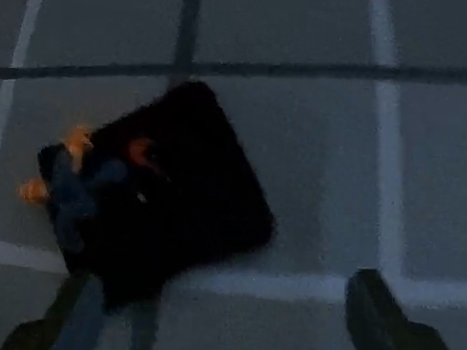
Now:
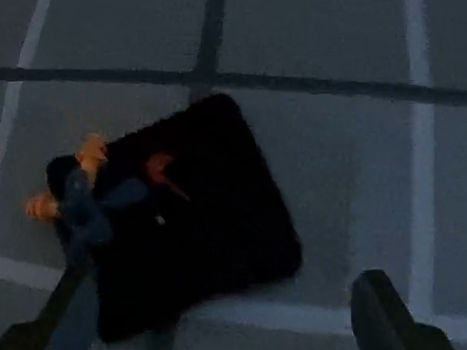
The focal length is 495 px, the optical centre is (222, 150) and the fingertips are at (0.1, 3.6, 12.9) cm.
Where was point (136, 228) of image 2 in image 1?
[119, 205]
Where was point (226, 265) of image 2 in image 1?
[204, 237]
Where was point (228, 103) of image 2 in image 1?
[204, 90]
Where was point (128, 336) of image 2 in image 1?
[114, 308]
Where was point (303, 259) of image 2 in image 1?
[276, 230]
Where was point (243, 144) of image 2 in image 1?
[219, 128]
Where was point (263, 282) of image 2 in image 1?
[239, 252]
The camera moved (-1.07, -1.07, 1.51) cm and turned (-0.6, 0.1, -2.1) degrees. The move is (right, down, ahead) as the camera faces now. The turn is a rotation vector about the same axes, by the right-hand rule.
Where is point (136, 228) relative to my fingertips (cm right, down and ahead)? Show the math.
Match in image 1: (119, 205)
Lens distortion: small
With the camera's turn undone = (119, 205) rotated by (0.6, -0.1, 2.1) degrees = (116, 196)
Shift in y = 196 - 228 = -32 px
Pixels from centre = 196 - 150 = 46 px
Depth = (focal length * move down - pixels from centre * move ahead) / shift = (495 * (-1.07) - 46 * 1.51) / (-32) = (-529.65 - 69.46) / (-32) = -599.11 / (-32) = 18.7 cm
Right of the camera = (x - centre x) * depth / focal length = (136 - 222) * 18.7 / 495 = -3.2 cm
Down from the camera = (y - centre y) * depth / focal length = (228 - 150) * 18.7 / 495 = 2.9 cm
From the fingertips = (right, down, depth) - fingertips = (-3.2, 2.9, 18.7) - (0.1, 3.6, 12.9) = (-3.3, -0.7, 5.8) cm
Between the fingers? no
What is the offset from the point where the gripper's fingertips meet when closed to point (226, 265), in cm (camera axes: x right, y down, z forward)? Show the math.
Match in image 1: (204, 237)
Lens distortion: small
With the camera's turn undone = (204, 237) rotated by (0.6, -0.1, 2.1) degrees = (200, 231)
Shift in y = 231 - 265 = -34 px
Pixels from centre = 231 - 150 = 81 px
Depth = (focal length * move down - pixels from centre * move ahead) / shift = (495 * (-1.07) - 81 * 1.51) / (-34) = (-529.65 - 122.31) / (-34) = -651.96 / (-34) = 19.2 cm
Right of the camera = (x - centre x) * depth / focal length = (226 - 222) * 19.2 / 495 = 0.2 cm
Down from the camera = (y - centre y) * depth / focal length = (265 - 150) * 19.2 / 495 = 4.5 cm
From the fingertips = (right, down, depth) - fingertips = (0.2, 4.5, 19.2) - (0.1, 3.6, 12.9) = (0.1, 0.9, 6.3) cm
Between the fingers? no
